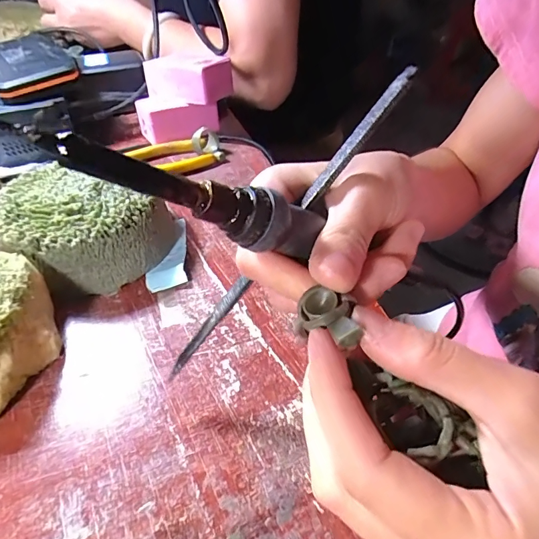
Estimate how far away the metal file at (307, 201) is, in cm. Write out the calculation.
Endpoints: (415, 66), (171, 373)
Physical size ≈ 16.6 cm
Apparent size = √((415 − 171)² + (373 − 66)²) = 392 px
Focal length ≈ 410 px
Depth = focal length × physical size ÷ apparent size = 410 × 16.6 ÷ 392 = 17.4 cm
